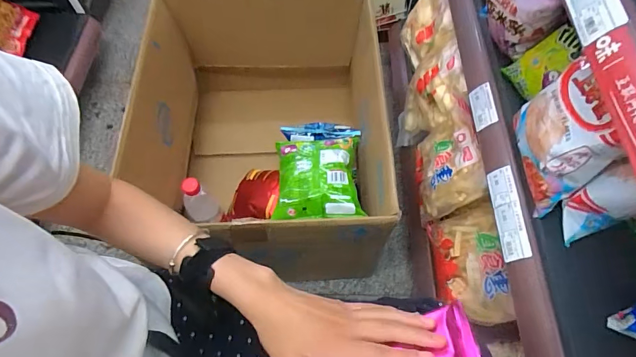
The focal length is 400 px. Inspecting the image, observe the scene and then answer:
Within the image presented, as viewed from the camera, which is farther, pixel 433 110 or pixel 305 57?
pixel 305 57

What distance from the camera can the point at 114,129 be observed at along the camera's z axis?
3.656 feet

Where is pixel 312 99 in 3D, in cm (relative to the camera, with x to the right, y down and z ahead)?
(-1.5, -22.6, 113.5)

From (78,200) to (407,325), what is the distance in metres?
0.320

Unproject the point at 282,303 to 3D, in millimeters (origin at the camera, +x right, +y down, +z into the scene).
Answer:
(-32, 114, 362)

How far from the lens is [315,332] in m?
0.344

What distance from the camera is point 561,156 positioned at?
44.6 cm

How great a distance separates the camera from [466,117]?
2.203 ft

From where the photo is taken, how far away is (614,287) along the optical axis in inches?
20.01

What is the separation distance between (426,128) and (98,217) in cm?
64.5

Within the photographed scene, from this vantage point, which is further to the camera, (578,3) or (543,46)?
(543,46)

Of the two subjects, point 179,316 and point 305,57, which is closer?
point 179,316

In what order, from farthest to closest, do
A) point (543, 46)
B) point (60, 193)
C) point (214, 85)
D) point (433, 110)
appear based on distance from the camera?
point (214, 85), point (433, 110), point (543, 46), point (60, 193)

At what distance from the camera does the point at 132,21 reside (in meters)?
1.468

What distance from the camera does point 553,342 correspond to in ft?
1.799

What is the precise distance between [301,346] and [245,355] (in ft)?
0.358

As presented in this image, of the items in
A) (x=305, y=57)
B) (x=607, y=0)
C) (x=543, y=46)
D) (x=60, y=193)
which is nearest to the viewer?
(x=60, y=193)

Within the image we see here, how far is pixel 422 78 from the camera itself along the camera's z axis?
33.38 inches

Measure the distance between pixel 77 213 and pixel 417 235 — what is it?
747 millimetres

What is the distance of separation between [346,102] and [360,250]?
22.90 inches

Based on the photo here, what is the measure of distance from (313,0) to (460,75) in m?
0.368

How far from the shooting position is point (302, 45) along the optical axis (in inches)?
38.14

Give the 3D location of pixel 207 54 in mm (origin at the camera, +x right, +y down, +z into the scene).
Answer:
(-283, -318, 1020)
